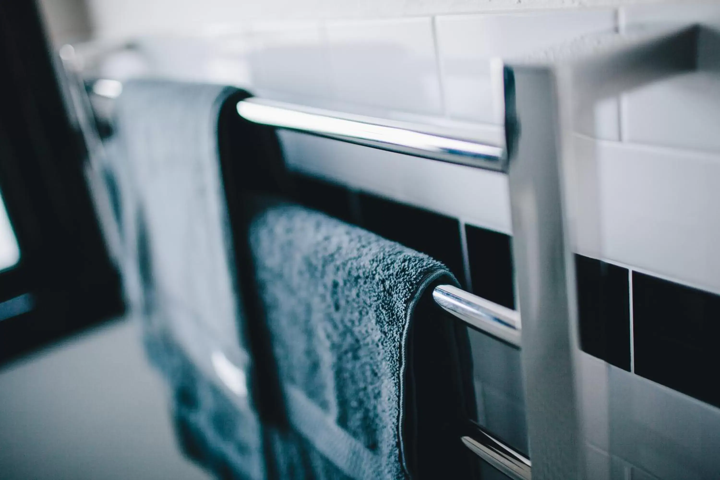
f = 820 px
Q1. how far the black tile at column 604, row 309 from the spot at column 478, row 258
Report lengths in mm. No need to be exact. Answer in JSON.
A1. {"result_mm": 139}

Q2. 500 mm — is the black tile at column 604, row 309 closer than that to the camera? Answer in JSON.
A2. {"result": false}

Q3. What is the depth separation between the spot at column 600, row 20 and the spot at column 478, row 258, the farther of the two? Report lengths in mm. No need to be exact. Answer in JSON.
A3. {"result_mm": 181}

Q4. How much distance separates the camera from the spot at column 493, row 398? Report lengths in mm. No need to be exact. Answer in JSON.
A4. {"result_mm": 831}

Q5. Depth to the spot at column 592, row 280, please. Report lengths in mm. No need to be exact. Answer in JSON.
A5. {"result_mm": 688}

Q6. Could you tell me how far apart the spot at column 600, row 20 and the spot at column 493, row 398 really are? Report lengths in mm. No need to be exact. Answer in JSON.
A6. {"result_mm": 398}

